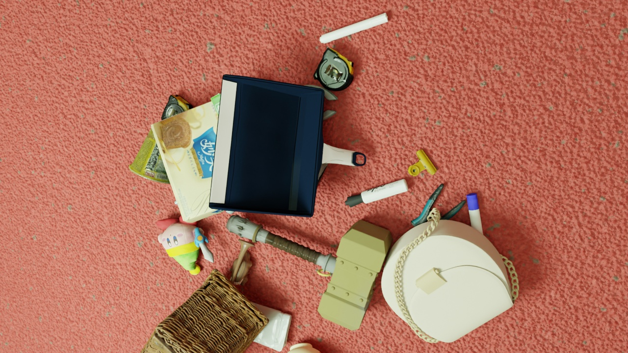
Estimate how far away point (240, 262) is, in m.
0.951
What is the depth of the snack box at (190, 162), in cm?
88.6
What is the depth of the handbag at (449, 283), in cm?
82.7
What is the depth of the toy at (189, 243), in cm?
99.7
